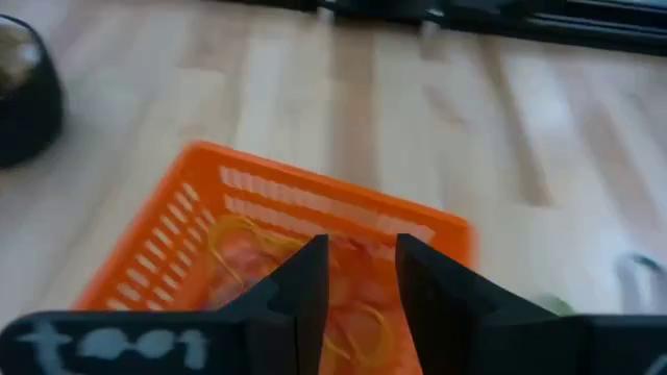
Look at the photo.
If the camera had to face the slotted bright orange plastic bin located at <221, 181> squarely, which way would it rotate, right or left? Answer in JSON.
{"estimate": "left"}
On which side should I place a label so it sits over the slotted bright orange plastic bin located at <221, 181>, left or right? Answer in JSON.
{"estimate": "left"}
